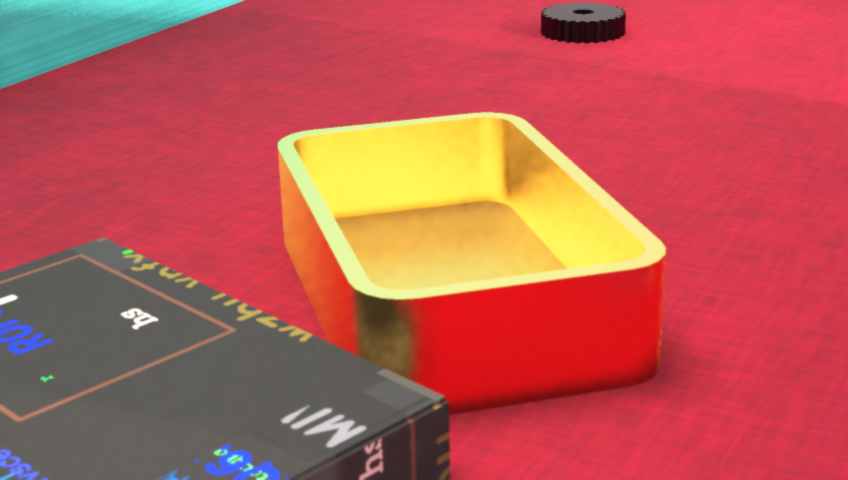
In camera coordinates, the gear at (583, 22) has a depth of 60.3 centimetres.
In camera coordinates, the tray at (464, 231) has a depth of 39.9 centimetres.
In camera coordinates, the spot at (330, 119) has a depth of 51.1 centimetres.
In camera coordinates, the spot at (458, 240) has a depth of 39.3 centimetres.
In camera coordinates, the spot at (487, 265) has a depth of 37.6 centimetres.
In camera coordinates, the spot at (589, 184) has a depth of 35.5 centimetres.
